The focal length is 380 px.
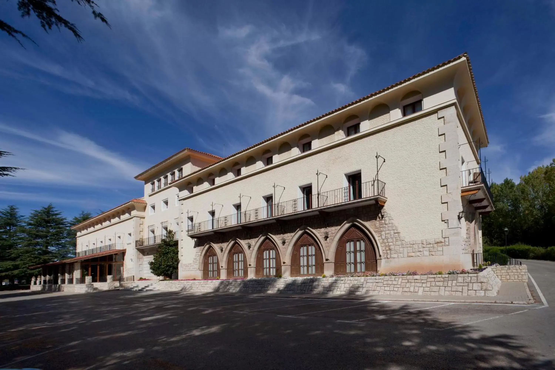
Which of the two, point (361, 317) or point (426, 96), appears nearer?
point (361, 317)

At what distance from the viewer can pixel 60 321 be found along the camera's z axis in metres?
11.9

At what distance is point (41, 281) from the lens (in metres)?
52.3

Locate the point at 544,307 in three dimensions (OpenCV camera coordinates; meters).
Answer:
(6.89, 3.15, 9.75)

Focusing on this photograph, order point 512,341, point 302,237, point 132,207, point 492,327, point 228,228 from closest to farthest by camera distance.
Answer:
point 512,341
point 492,327
point 302,237
point 228,228
point 132,207

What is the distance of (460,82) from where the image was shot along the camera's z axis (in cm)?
1631

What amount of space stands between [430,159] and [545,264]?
29275 millimetres

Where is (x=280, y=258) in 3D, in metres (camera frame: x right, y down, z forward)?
(0.17, 4.29, 22.11)

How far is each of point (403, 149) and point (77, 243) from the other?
5511 cm

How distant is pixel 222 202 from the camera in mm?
27359

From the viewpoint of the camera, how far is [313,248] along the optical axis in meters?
20.5

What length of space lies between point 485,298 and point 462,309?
266 centimetres

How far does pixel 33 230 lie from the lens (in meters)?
52.0

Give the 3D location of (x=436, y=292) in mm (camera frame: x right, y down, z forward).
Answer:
(5576, 3764, 13227)

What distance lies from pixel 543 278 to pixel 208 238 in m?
21.0

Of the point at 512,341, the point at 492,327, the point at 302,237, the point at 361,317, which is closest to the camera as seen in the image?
the point at 512,341

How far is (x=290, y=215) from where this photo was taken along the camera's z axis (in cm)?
2075

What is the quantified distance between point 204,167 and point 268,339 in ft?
75.0

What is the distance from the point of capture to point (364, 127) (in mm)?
18922

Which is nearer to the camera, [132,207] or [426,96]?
[426,96]

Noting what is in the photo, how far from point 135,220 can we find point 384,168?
99.8ft

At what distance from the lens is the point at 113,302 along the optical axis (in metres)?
19.4

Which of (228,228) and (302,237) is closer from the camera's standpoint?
(302,237)
